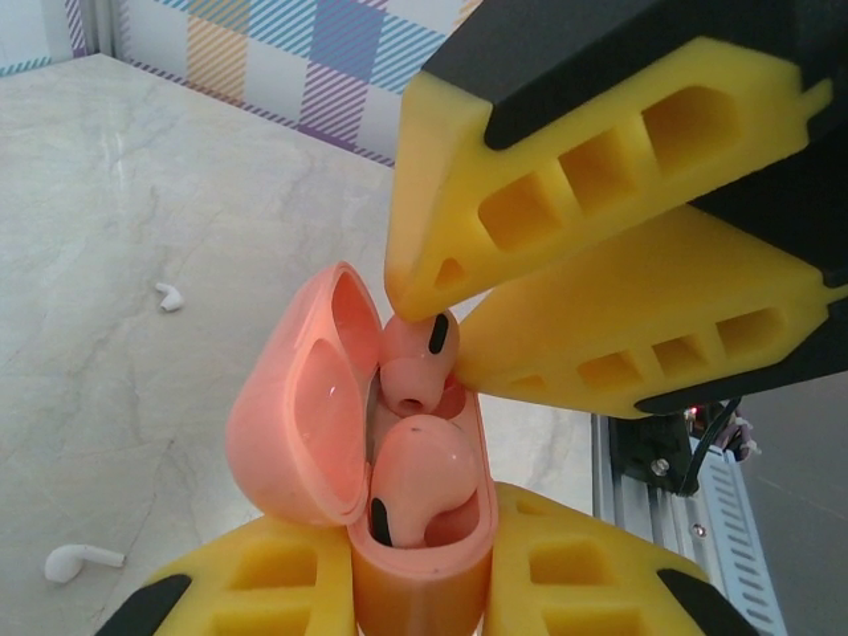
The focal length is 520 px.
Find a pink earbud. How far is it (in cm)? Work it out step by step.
Location: (425, 467)
Endpoints: (419, 546), (429, 416)
Size in pixels = √((429 − 419)² + (546 − 416)²) = 130 px
Actual size ≈ 1.7 cm
Depth = focal length × actual size / size in pixels = 520 × 1.7 / 130 = 6.8 cm
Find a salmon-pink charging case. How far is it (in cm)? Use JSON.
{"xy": [296, 427], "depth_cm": 5.9}
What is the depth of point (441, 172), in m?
0.07
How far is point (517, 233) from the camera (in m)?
0.07
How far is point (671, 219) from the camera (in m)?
0.10
